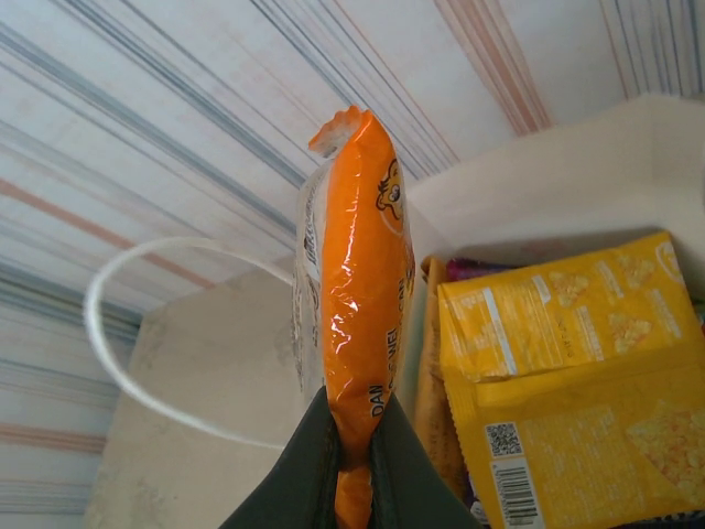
For the yellow packet @ 608,303, is its width over 40 millimeters? Answer in JSON.
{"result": true}
how far apart the yellow packet @ 608,303 and the yellow-orange snack packet @ 364,254
Use millimeters. Answer in JSON.
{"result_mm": 198}
What would a ruler say the yellow packet @ 608,303 is, lengthwise (millimeters)? Answer in JSON.
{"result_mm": 122}
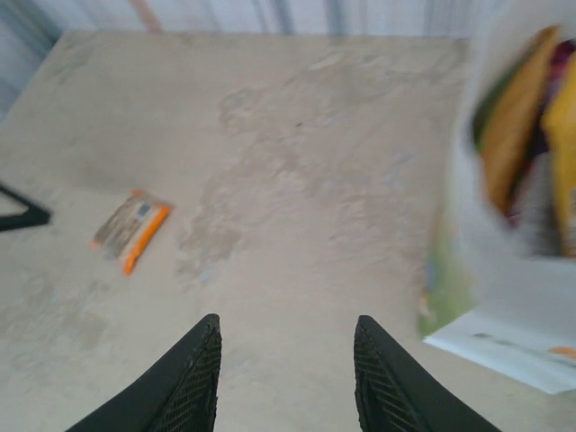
how far apart the white paper bag @ 499,308 and the yellow-orange snack packet @ 127,233
Use millimeters. Answer in JSON.
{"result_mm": 436}
What would a ruler say the yellow-orange snack packet @ 127,233 is, lengthwise (millimeters)? Answer in JSON.
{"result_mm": 97}
